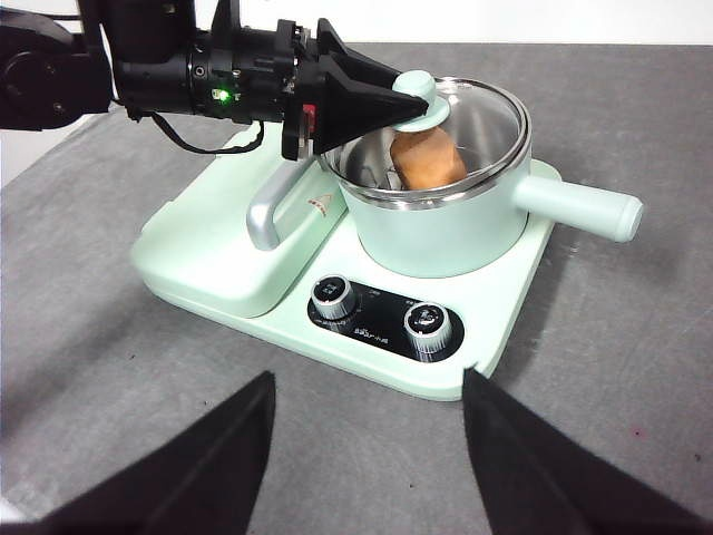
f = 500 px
What's the camera depth reading for the bench at [624, 368] in m? Just the number. Answer: 0.379
From this vantage point, how far off is the potato at [428, 157] in m? Just the number. Answer: 0.384
Looking at this photo, what's the depth of the surface at [670, 252] in m? Just the number. Answer: 0.436
Check the photo: how much farther is the surface at [119, 434] than the surface at [452, 518] in m? Just the number. Answer: 0.104
How far does the camera sit from the surface at [690, 313] in m? Just the number. Answer: 0.395
